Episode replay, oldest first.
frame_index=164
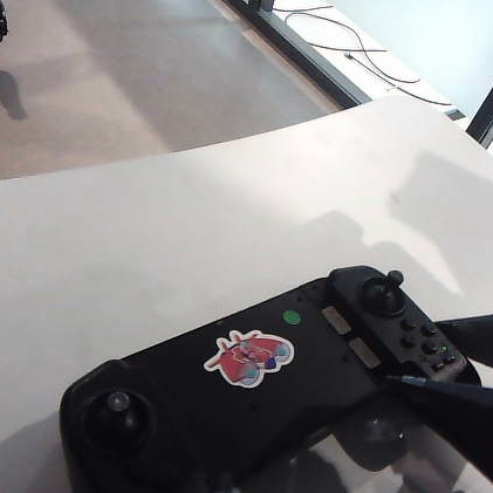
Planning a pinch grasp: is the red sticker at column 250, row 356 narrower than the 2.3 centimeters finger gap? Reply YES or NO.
NO
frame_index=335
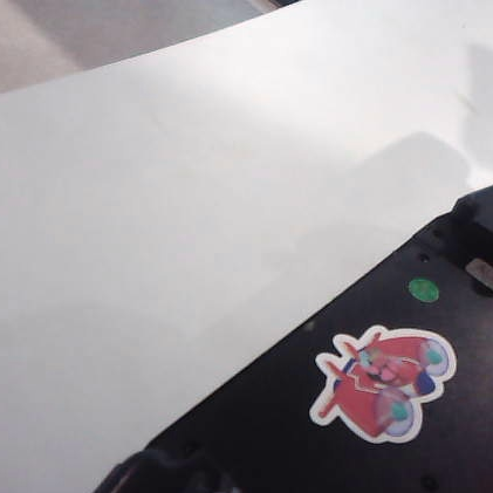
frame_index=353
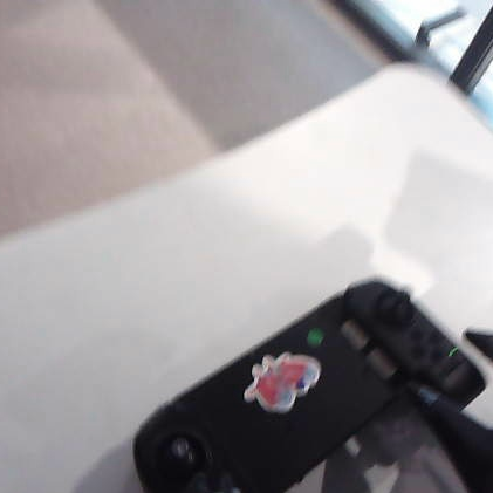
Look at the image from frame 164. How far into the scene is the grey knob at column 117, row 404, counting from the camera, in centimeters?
24.3
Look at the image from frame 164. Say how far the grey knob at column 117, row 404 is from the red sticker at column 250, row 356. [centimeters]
7.9
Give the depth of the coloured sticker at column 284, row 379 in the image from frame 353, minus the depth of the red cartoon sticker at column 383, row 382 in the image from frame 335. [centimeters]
18.1
